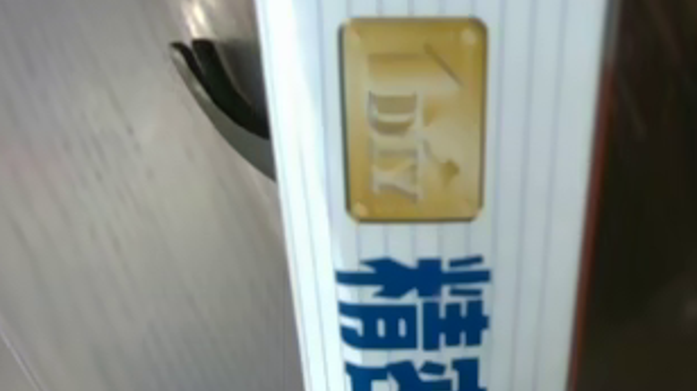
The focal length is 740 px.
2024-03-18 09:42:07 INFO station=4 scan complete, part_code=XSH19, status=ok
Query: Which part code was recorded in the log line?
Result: The recorded part code was XSH19.
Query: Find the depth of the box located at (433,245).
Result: 2.2 in
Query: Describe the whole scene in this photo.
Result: A white item with thin lines along its length fills the middle of the view, carrying a gold label marked DIY and large blue characters turned on their side. To its left is a greyish surface with a dark curved object partly hidden behind the white item. The right edge of the picture is dark brown and blurry.
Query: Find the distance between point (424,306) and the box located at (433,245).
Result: 0.2 in
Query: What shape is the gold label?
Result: The gold label is a rectangle with slightly cut or rounded corners.
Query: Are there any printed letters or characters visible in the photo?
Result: Yes, there is printed text visible.
